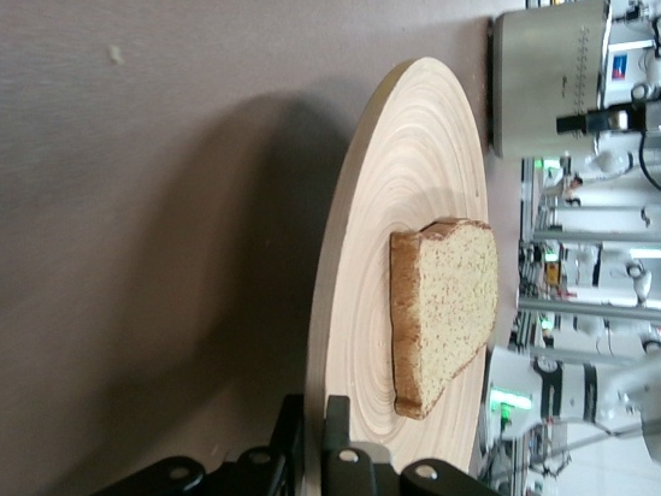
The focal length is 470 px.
Give a pixel on the plate, and its distance along the optical axis in metres. Answer N/A if you can't see it.
Answer: (401, 211), 0.24 m
Give the pixel coordinates of the bread. Answer N/A if you can't see it.
Answer: (443, 313)
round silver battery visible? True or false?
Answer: false
